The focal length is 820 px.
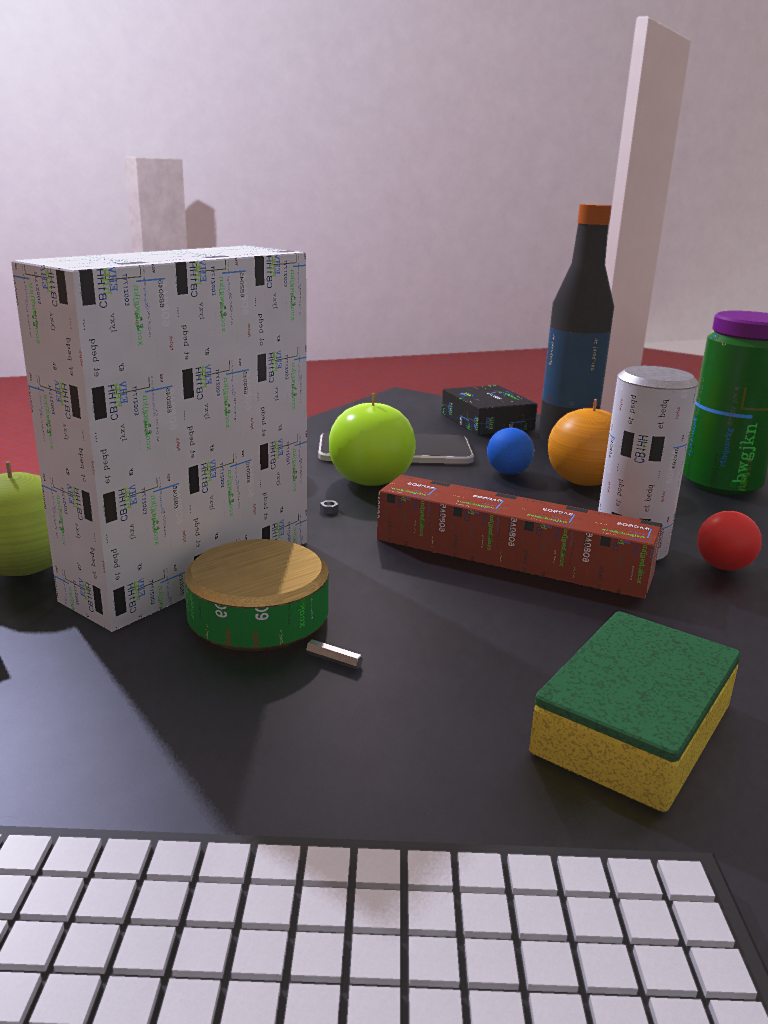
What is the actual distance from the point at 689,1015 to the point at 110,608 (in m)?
0.350

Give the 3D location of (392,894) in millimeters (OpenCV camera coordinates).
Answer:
(3, 136, 293)

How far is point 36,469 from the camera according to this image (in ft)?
8.930

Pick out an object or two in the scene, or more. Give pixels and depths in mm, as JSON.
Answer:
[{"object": "box", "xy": [488, 409], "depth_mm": 859}]

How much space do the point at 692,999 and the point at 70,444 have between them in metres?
0.380

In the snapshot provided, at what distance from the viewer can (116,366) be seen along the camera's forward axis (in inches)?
17.17

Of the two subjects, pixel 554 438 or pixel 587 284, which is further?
pixel 587 284

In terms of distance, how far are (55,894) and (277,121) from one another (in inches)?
162.37

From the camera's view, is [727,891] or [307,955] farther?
[727,891]

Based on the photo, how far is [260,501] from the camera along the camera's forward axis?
55.3cm

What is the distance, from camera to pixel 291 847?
1.023ft

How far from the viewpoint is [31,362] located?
1.475 ft

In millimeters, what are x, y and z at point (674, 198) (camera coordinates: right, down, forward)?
(1721, -1858, 4869)

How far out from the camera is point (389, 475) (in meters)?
0.694

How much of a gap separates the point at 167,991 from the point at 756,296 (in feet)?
19.407

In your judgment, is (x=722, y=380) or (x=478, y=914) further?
(x=722, y=380)

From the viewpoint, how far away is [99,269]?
1.357 feet

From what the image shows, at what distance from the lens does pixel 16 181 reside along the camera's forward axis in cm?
357.5
